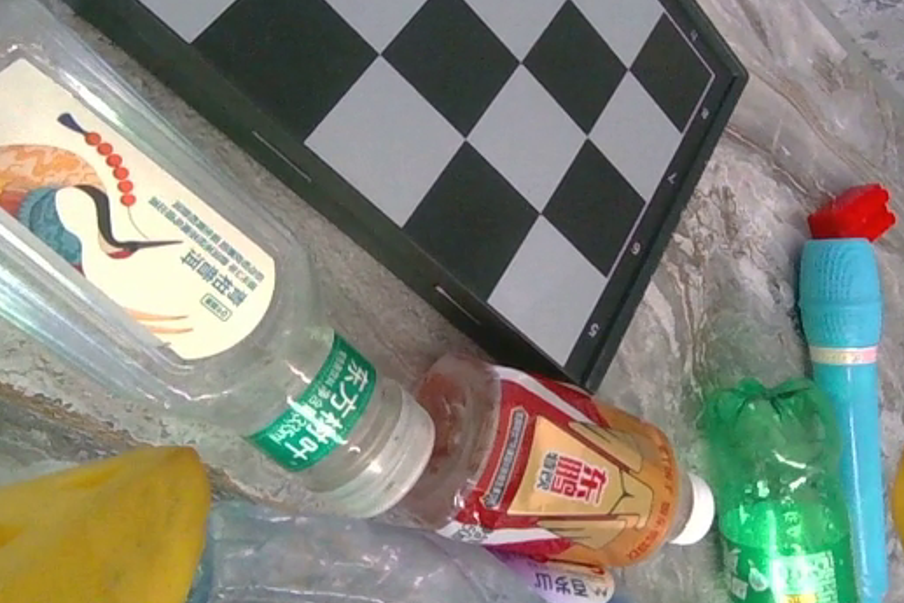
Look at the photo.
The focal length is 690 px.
* **L/R of the green bottle w.r.t. gripper:** right
* **the chessboard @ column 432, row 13 left/right of gripper:** left
* **Vertical gripper aim correction toward the chessboard (wrist cam):** up
